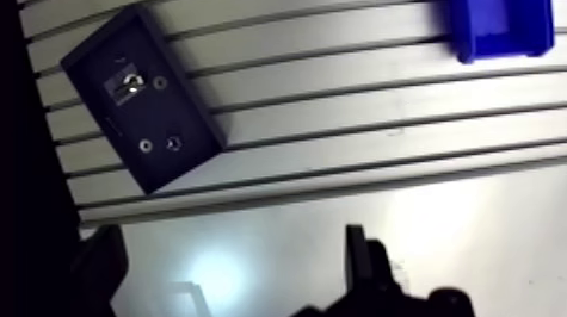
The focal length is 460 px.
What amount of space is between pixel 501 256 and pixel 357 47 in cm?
35.5

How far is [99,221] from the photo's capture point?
62.3 centimetres

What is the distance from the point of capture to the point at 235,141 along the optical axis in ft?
1.86

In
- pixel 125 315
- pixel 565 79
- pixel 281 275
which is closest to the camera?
pixel 565 79

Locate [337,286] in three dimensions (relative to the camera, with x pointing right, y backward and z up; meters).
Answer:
(0.074, -0.621, -0.179)

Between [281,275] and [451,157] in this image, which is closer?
[451,157]

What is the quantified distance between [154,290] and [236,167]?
238 millimetres

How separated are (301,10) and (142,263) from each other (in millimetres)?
416

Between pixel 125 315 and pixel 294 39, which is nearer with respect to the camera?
pixel 294 39

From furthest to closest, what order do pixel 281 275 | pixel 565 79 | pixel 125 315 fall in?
1. pixel 125 315
2. pixel 281 275
3. pixel 565 79

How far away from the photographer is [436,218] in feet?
1.88

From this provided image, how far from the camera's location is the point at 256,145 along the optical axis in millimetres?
575

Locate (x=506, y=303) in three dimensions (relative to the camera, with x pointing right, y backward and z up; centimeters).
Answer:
(33.8, -61.1, -21.9)

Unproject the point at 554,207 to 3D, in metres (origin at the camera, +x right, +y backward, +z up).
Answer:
(0.375, -0.553, -0.065)

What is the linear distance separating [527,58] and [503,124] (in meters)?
0.09

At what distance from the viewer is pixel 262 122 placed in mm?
558

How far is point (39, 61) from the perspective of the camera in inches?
21.65

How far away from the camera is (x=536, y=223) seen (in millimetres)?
562

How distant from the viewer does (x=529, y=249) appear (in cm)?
57.7

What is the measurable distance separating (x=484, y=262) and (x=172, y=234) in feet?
1.44

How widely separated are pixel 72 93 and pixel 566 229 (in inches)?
28.10

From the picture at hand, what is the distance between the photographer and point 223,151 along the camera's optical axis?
578 millimetres

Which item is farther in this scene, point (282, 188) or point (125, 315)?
point (125, 315)
